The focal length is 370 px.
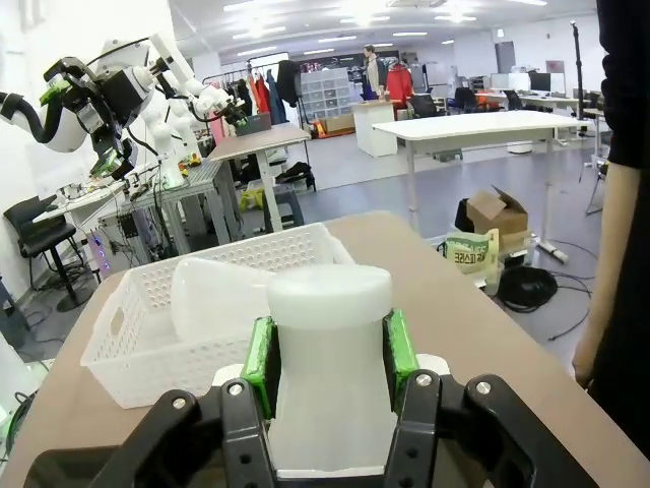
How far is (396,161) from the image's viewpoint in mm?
4896

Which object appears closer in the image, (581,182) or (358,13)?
(581,182)

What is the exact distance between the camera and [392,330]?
0.430 feet

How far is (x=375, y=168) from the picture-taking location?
4.719 m

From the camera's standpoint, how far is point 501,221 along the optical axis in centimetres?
183.7

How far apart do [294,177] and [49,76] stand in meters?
3.840

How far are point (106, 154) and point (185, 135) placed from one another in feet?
8.007

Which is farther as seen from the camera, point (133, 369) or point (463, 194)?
point (463, 194)

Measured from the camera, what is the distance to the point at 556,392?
258 millimetres

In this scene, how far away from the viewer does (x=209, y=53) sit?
17.257 ft

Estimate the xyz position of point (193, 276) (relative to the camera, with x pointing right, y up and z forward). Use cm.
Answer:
(-14.4, -2.7, 38.3)

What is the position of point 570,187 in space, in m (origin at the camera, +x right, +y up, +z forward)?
(2.454, 0.640, 3.086)

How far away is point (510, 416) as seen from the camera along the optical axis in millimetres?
81

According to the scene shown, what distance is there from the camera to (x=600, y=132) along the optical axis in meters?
3.565

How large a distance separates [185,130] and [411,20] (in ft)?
14.912

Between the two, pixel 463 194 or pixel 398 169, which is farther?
pixel 398 169

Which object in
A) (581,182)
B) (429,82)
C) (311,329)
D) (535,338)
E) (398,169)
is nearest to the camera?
(311,329)

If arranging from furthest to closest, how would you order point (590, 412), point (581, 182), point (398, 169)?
point (398, 169)
point (581, 182)
point (590, 412)

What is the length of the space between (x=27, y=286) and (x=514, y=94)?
741.3 cm

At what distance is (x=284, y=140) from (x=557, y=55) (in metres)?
5.694

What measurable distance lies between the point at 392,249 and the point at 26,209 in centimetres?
333.7

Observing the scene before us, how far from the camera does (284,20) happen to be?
4779 mm

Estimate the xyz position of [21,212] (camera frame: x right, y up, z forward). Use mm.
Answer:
(-2663, 336, 2417)
